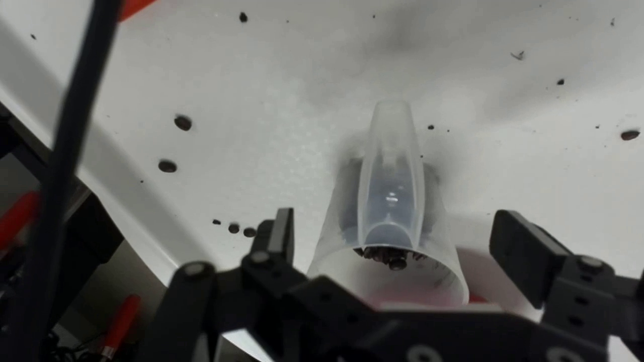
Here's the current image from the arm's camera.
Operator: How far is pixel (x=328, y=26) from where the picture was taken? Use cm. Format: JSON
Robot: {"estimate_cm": 19.9}
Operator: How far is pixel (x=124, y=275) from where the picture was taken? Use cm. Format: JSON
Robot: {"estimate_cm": 176.0}
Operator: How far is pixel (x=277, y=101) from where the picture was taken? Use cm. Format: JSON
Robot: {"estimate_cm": 23.0}
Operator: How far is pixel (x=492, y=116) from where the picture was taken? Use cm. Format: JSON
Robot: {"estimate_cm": 21.8}
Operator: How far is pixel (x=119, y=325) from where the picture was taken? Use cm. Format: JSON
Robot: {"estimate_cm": 51.0}
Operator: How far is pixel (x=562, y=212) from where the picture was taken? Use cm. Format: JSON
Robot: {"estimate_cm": 25.4}
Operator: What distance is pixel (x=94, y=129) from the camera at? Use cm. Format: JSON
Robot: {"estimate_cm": 25.8}
